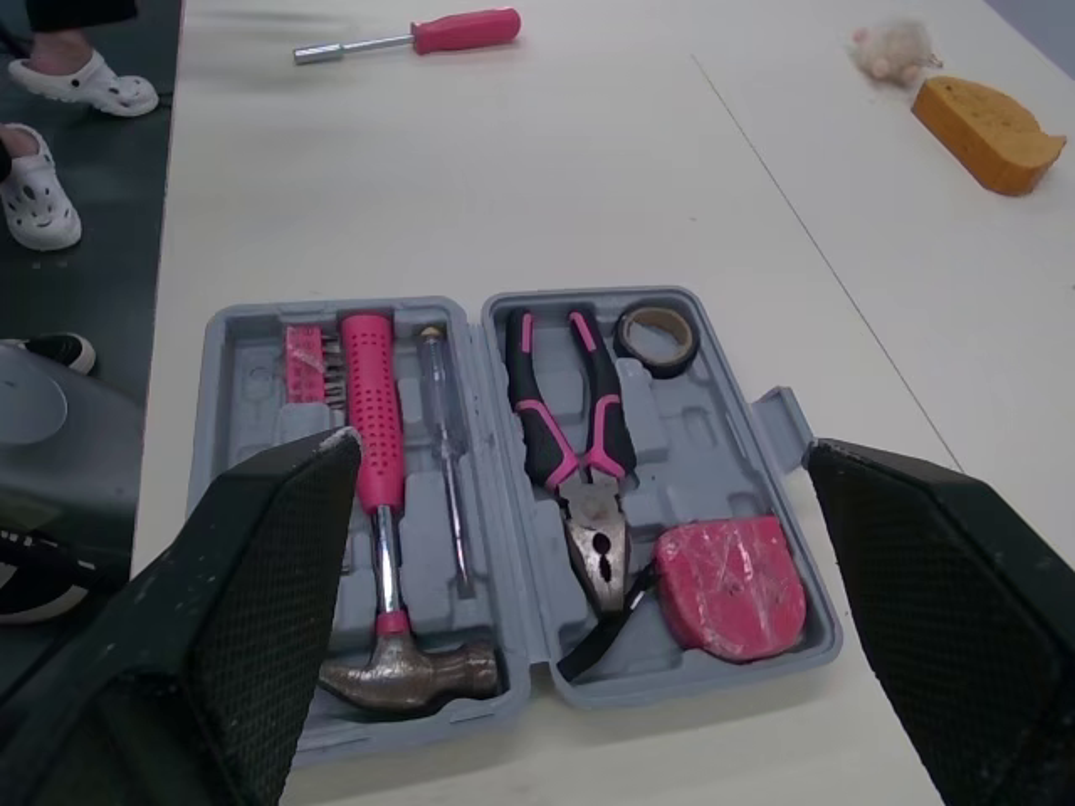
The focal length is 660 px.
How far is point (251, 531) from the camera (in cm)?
6.4
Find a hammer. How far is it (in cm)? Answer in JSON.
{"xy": [400, 680], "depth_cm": 22.8}
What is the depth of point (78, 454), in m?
0.368
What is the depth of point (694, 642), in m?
0.251
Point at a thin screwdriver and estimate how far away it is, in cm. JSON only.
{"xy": [476, 29], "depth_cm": 49.0}
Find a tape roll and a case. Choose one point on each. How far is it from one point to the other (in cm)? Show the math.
Tape roll: pixel (644, 318), depth ~ 34.7 cm
Case: pixel (714, 454), depth ~ 31.3 cm
Difference in the image plane ~ 7.5 cm
Depth difference = 34.7 - 31.3 = 3.4 cm
Straight-line distance = sqrt(difference in the image plane**2 + depth difference**2) = sqrt(7.5**2 + 3.4**2) = 8.2 cm
